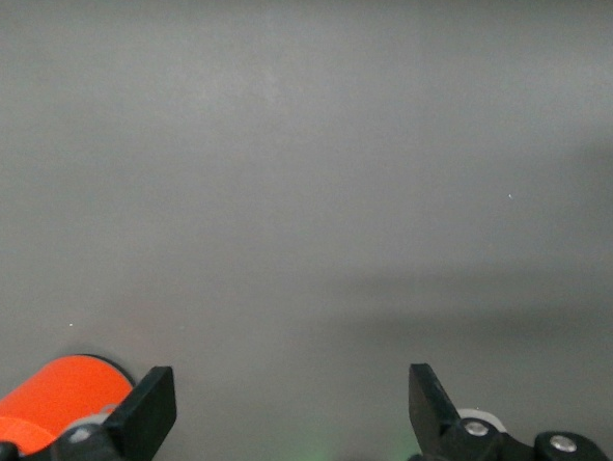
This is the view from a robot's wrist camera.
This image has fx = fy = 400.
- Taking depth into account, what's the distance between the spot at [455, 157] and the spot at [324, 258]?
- They're about 245 millimetres apart.
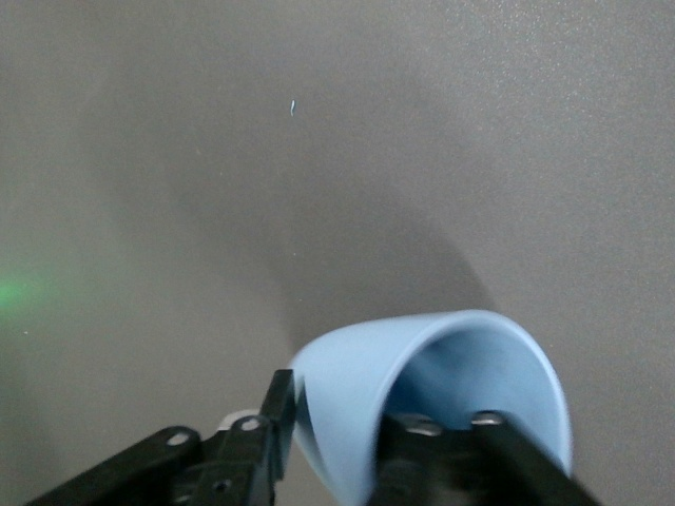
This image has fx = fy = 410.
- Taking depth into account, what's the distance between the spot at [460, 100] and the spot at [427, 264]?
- They're about 78 millimetres apart.
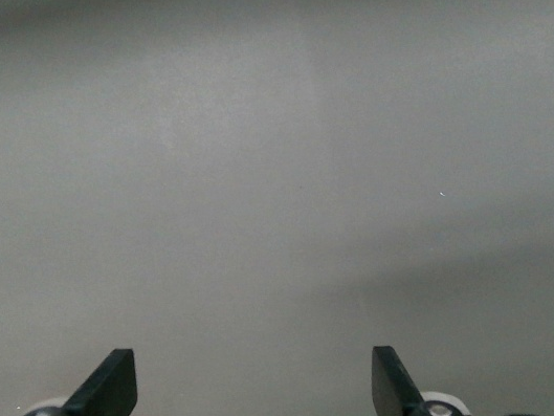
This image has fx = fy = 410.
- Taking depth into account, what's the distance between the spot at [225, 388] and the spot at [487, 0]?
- They're about 645 millimetres apart.
